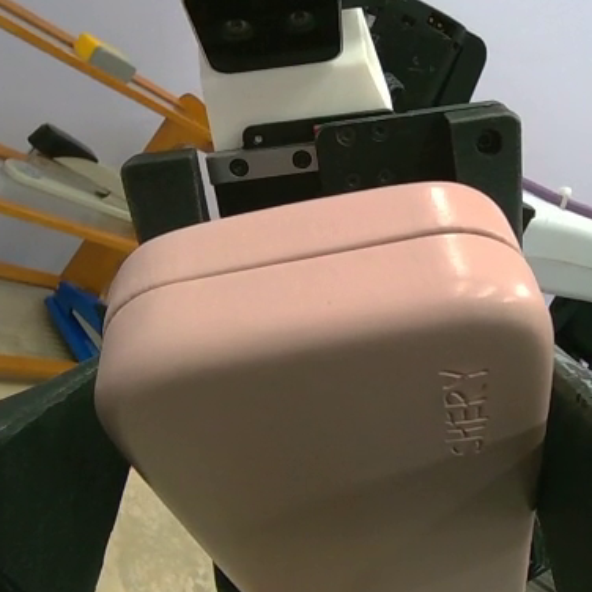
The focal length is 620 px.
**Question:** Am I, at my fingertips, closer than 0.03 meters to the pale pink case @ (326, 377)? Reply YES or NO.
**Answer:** NO

